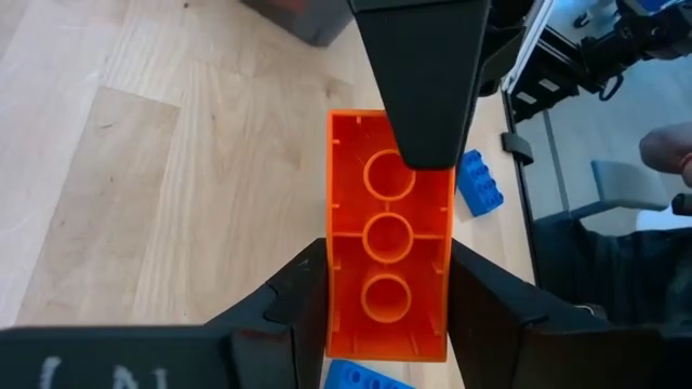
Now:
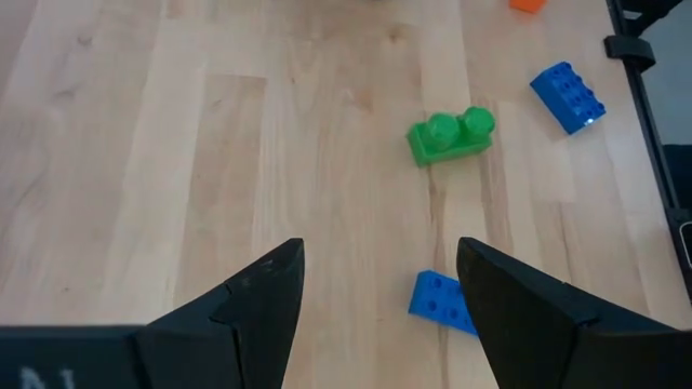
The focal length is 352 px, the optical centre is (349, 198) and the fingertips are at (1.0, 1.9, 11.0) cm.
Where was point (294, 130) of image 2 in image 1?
[207, 176]
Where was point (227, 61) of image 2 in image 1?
[130, 75]
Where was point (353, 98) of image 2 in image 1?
[280, 150]
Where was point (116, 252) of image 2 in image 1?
out of view
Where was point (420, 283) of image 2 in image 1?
[333, 377]
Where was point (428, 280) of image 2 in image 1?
[345, 373]
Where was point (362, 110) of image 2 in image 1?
[289, 165]
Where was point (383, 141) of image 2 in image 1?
[307, 203]
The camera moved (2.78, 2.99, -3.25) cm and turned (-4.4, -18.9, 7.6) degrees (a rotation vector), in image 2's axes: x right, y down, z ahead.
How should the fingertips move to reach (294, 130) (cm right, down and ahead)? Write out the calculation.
Match in image 1: (207, 176)
Lens distortion: small
Corrected for the turn = (207, 176) rotated by (4.4, 18.9, -7.6) degrees = (326, 161)
Disparity in x = 326 - 294 = 32 px
Pixels from centre = 326 - 349 = -23 px
Depth = (focal length × move right - pixels from centre × move ahead) / disparity = (352 × 2.78 - (-23) × (-3.25)) / 32 = (978.56 - 74.75) / 32 = 903.81 / 32 = 28.2 cm
Right of the camera = (x - centre x) × depth / focal length = (294 - 349) × 28.2 / 352 = -4.4 cm
Down from the camera = (y - centre y) × depth / focal length = (130 - 198) × 28.2 / 352 = -5.4 cm
From the fingertips = (right, down, depth) - fingertips = (-4.4, -5.4, 28.2) - (1.0, 1.9, 11.0) = (-5.4, -7.3, 17.2) cm
If I closed now, would that point be between the fingertips? no
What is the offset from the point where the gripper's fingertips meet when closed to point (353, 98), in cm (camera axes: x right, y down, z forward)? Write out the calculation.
Match in image 1: (280, 150)
Lens distortion: small
Corrected for the turn = (280, 150) rotated by (4.4, 18.9, -7.6) degrees = (389, 125)
Disparity in x = 389 - 353 = 36 px
Pixels from centre = 389 - 349 = 40 px
Depth = (focal length × move right - pixels from centre × move ahead) / disparity = (352 × 2.78 - 40 × (-3.25)) / 36 = (978.56 - (-130)) / 36 = 1108.56 / 36 = 30.8 cm
Right of the camera = (x - centre x) × depth / focal length = (353 - 349) × 30.8 / 352 = 0.4 cm
Down from the camera = (y - centre y) × depth / focal length = (98 - 198) × 30.8 / 352 = -8.8 cm
From the fingertips = (right, down, depth) - fingertips = (0.4, -8.8, 30.8) - (1.0, 1.9, 11.0) = (-0.6, -10.7, 19.8) cm
If I closed now, would that point be between the fingertips? no
